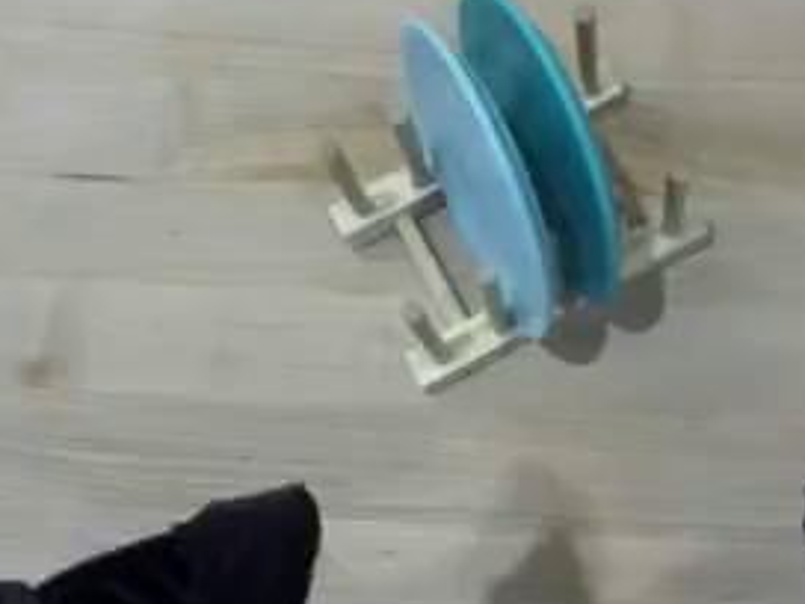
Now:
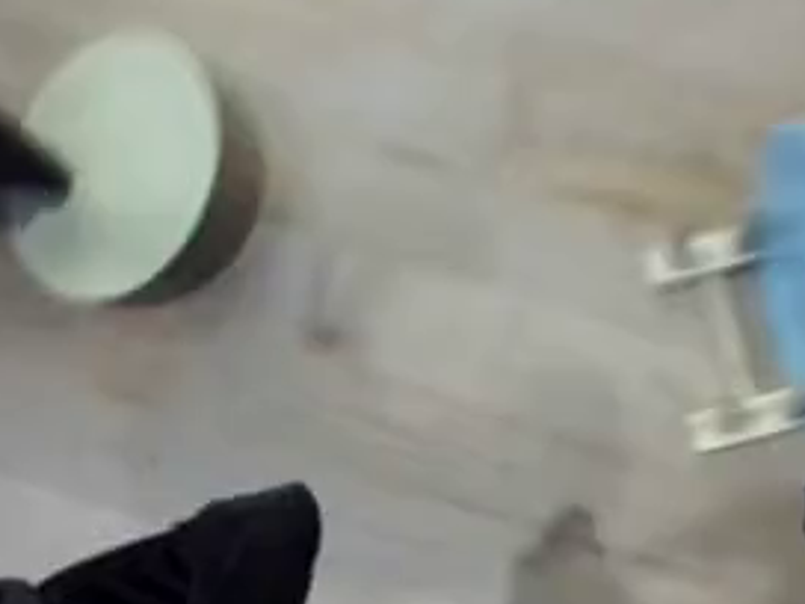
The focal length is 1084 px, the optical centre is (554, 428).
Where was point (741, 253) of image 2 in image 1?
[423, 184]
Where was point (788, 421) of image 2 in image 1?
[501, 336]
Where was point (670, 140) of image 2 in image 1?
[335, 102]
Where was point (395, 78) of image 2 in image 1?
[53, 105]
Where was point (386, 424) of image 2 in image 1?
[112, 443]
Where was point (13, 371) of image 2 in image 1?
out of view
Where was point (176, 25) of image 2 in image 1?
out of view
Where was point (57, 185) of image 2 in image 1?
out of view
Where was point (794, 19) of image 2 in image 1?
out of view
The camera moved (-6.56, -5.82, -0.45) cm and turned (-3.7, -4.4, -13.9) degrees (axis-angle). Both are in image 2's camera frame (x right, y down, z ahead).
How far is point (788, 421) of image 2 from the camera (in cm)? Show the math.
Same point in image 1: (501, 336)
Lens distortion: small
Without the rotation = (501, 336) rotated by (3.7, 4.4, 13.9) degrees = (616, 266)
Disparity in x = 616 - 788 = -172 px
Pixels from centre = 616 - 554 = 62 px
Depth = (focal length × move right - pixels from centre × move ahead) / disparity = (1084 × (-6.56) - 62 × (-0.45)) / (-172) = (-7111.04 - (-27.9)) / (-172) = -7083.14 / (-172) = 41.2 cm
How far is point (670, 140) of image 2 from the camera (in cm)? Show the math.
Same point in image 1: (335, 102)
Lens distortion: small
Without the rotation = (335, 102) rotated by (3.7, 4.4, 13.9) degrees = (510, -6)
Disparity in x = 510 - 670 = -160 px
Pixels from centre = 510 - 554 = -44 px
Depth = (focal length × move right - pixels from centre × move ahead) / disparity = (1084 × (-6.56) - (-44) × (-0.45)) / (-160) = (-7111.04 - 19.8) / (-160) = -7130.84 / (-160) = 44.6 cm
